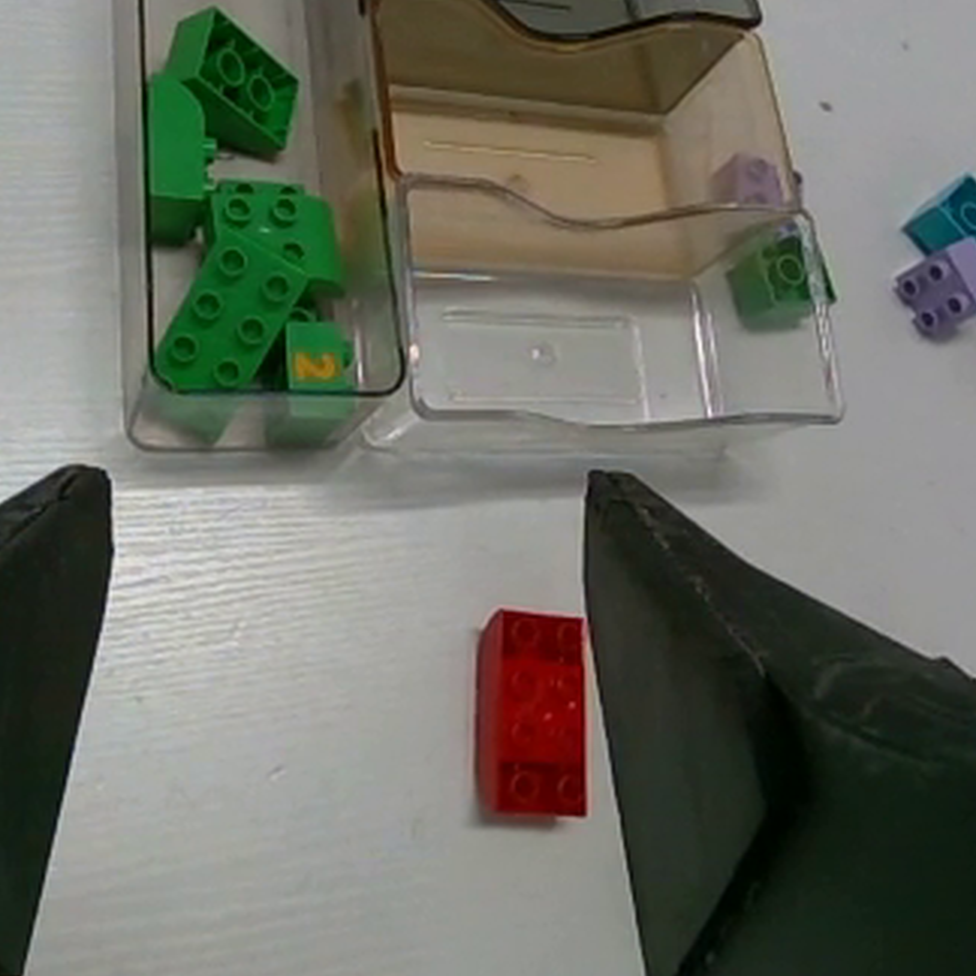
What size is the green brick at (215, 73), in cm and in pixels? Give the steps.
Real span ~ 5.5 cm
Edges: (175, 38), (288, 138)
Apparent span = sqrt((288 - 175)**2 + (138 - 38)**2) = 151 px
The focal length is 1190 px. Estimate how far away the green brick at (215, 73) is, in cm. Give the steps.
Depth = focal length * real span / apparent span = 1190 * 5.5 / 151 = 43.3 cm
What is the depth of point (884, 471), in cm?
48.7
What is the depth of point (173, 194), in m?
0.39
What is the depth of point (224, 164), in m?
0.44
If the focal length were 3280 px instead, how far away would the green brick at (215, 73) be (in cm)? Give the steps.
Depth = focal length * real span / apparent span = 3280 * 5.5 / 151 = 119.5 cm
